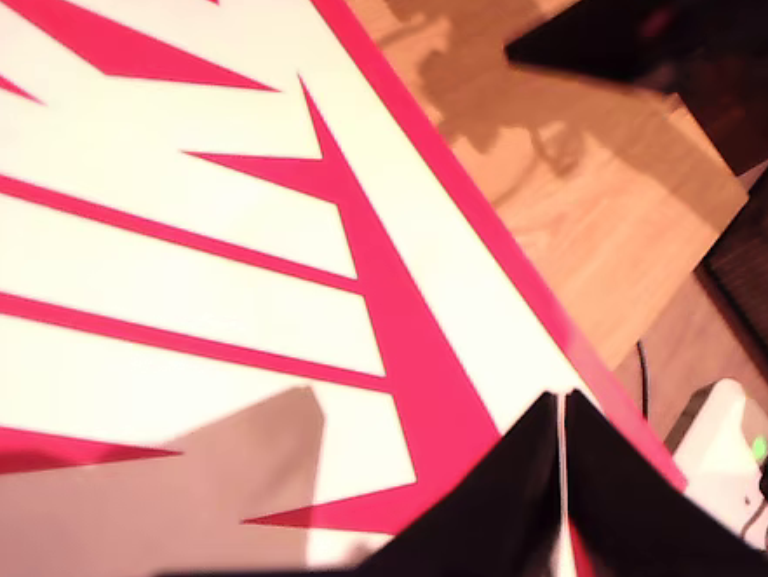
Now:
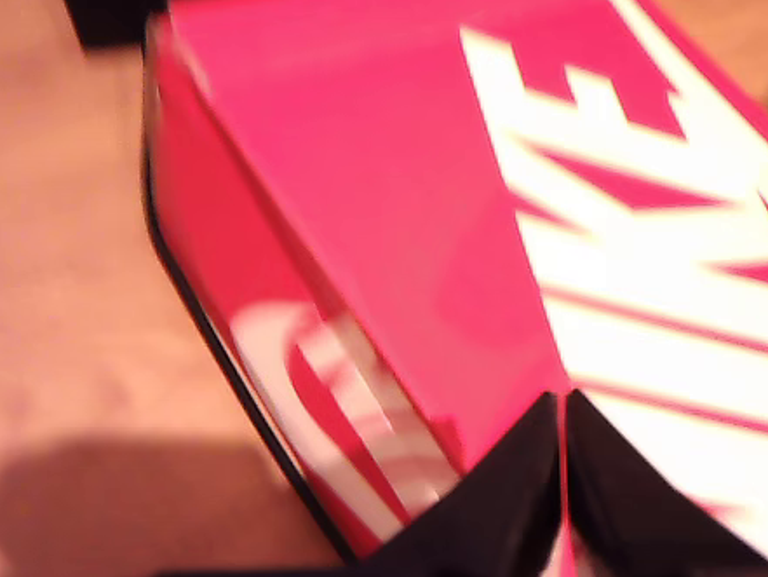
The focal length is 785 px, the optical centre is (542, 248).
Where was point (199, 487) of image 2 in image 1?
out of view
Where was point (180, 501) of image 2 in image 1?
out of view
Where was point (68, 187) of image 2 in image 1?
out of view
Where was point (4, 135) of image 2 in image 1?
out of view
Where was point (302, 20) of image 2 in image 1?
out of view
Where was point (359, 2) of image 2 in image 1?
out of view
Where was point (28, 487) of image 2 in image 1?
out of view
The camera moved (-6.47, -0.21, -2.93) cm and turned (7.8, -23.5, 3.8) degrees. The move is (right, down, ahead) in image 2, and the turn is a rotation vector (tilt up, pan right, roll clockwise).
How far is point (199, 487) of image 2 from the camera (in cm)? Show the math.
Match in image 1: out of view, so can't triangulate
Estimated depth ≈ 28.6 cm
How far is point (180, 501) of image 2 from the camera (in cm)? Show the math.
Match in image 1: out of view, so can't triangulate
Estimated depth ≈ 28.2 cm
